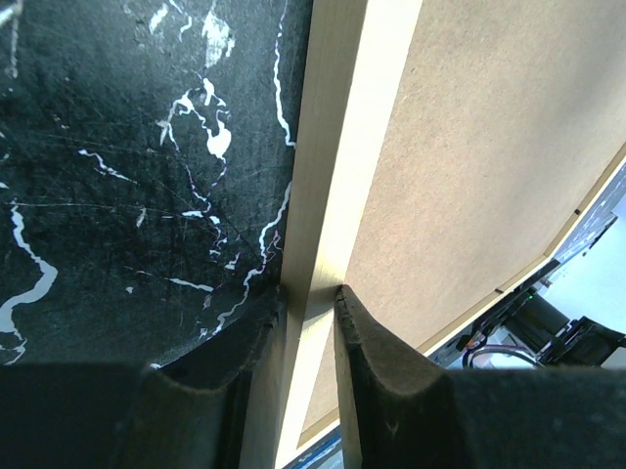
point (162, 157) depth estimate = 8.6 centimeters.
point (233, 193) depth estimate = 10.5 centimeters.
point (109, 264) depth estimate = 9.4 centimeters.
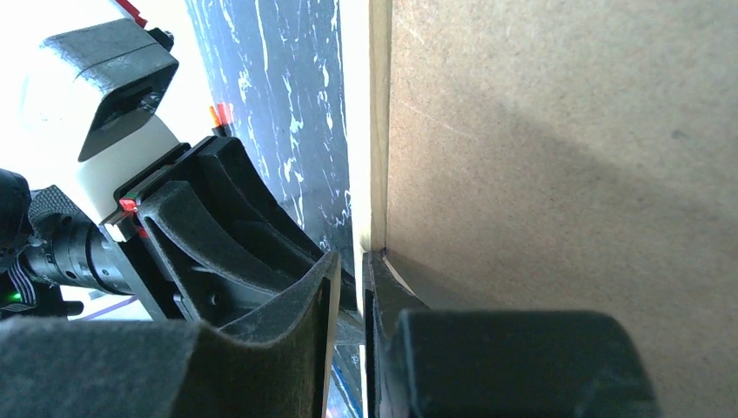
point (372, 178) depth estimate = 12.9 centimeters.
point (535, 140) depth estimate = 7.0 centimeters.
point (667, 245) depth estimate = 5.6 centimeters.
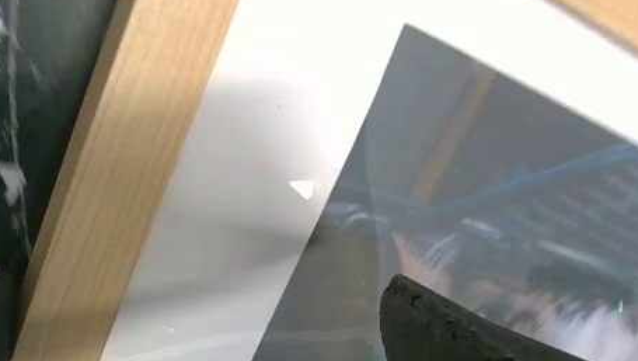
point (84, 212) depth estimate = 13.5 centimeters.
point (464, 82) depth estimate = 18.4 centimeters.
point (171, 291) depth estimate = 15.9 centimeters.
